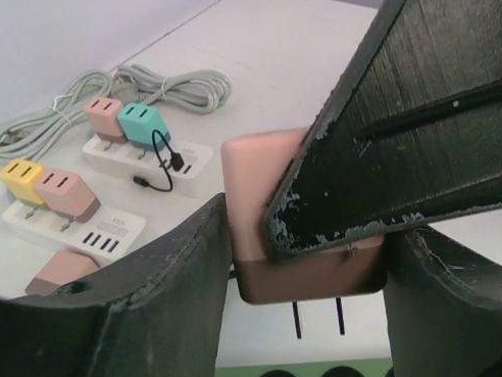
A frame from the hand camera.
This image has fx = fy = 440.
[request] To line the green power strip up horizontally with the adapter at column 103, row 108 in the image, which way should it not slide, left or right?
[reply] Right
[request] Moving straight at a fixed speed, which of the adapter or the green power strip would take the camera more seconds to touch?
[reply] The adapter
[request] If someone named the wrong side of the adapter for the plug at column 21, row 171 from the camera's view, which side would the error say: right or left?
[reply] Right
[request] If I put my fingers on the right side of the plug, from the camera's view, are they between the plug and the green power strip?
[reply] Yes
[request] Discarding the one that sits higher in the picture, which of the green power strip or the adapter is kept?
[reply] The green power strip
